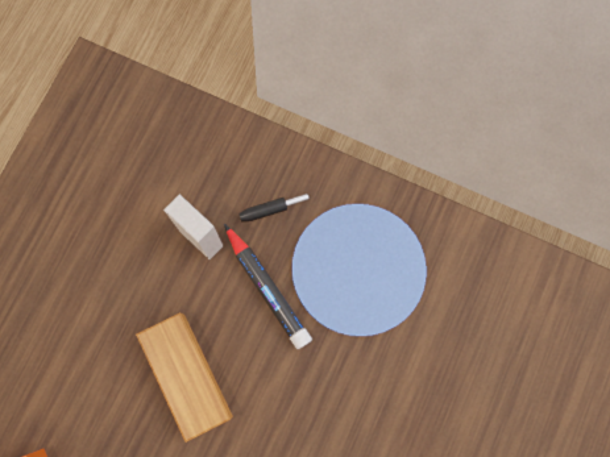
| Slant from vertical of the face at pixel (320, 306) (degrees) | 90 degrees |
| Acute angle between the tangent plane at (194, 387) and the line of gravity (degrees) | 90 degrees |
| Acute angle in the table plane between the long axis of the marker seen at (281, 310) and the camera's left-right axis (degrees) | 56 degrees |
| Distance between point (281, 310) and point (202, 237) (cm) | 8.1cm |
